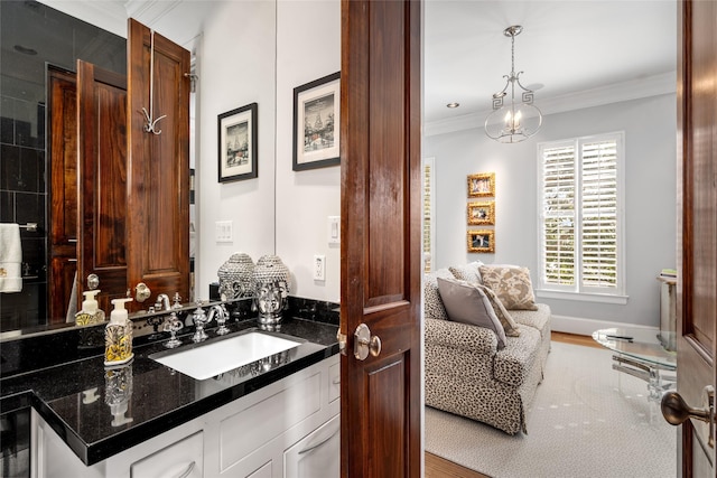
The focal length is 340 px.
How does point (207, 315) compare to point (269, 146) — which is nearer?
point (207, 315)

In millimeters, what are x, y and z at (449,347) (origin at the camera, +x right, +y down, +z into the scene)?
(631, 751, 2363)

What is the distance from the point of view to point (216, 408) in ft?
2.93

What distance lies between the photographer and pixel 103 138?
114 centimetres

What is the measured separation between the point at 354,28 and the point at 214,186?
1.04 m

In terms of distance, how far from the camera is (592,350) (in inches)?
147

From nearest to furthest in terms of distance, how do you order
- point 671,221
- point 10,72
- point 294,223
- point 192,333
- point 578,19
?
point 10,72, point 192,333, point 294,223, point 578,19, point 671,221

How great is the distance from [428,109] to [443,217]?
5.47 ft

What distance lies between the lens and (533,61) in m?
3.50

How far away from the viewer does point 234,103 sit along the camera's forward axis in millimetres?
1721

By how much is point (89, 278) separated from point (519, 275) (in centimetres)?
363

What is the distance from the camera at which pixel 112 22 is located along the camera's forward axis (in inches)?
46.1

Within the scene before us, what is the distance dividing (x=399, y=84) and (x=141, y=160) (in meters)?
1.00

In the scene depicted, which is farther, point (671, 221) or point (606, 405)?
point (671, 221)

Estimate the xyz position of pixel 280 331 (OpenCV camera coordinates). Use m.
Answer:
(-0.34, 0.40, 1.49)

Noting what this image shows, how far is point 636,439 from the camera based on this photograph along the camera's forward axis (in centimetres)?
211

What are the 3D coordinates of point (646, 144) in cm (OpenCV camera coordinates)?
(333, -109, 395)

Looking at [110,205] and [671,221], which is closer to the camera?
[110,205]

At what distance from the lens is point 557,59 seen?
3.48 m

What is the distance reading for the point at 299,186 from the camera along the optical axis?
1689mm

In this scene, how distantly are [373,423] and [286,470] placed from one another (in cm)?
36

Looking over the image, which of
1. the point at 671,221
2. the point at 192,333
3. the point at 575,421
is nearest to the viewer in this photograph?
the point at 192,333

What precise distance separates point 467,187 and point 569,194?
1.35m
